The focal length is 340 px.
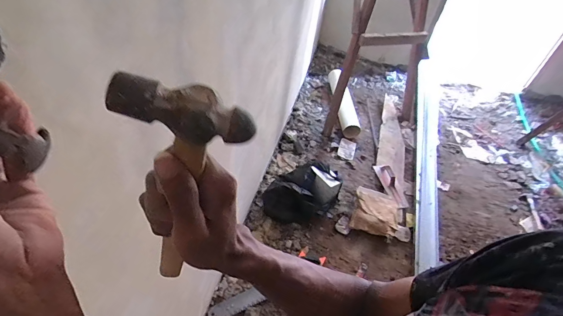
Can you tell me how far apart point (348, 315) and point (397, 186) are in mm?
1547

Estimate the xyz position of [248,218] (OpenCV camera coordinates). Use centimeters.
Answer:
(-16.7, 30.1, 170.7)

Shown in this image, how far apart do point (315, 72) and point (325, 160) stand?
2.540 feet

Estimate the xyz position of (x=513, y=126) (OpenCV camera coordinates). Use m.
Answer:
(1.472, -0.204, 2.172)

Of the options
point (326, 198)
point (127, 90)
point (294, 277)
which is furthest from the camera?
point (326, 198)

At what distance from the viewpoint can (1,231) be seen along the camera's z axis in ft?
0.650

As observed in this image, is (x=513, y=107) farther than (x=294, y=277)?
Yes

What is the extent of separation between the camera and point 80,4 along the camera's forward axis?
1.202 feet

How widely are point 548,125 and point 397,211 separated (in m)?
1.192

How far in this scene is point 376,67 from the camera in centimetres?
246.4

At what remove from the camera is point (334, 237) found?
163.1 centimetres

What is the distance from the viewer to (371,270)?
5.166ft

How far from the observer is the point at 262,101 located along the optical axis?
4.756 feet

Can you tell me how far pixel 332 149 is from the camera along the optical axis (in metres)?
2.059

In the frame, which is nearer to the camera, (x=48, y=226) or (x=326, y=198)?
(x=48, y=226)

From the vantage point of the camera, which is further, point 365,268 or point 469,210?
point 469,210

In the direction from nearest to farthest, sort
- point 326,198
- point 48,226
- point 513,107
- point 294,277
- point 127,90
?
point 127,90 < point 48,226 < point 294,277 < point 326,198 < point 513,107

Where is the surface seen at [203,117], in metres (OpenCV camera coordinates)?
(-0.045, -0.024, 0.200)

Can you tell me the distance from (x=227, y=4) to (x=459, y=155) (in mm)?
1807

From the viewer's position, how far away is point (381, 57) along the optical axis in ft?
8.090

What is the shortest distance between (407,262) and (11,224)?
1632 millimetres

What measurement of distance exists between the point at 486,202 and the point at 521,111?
803mm

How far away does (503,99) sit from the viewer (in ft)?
7.528
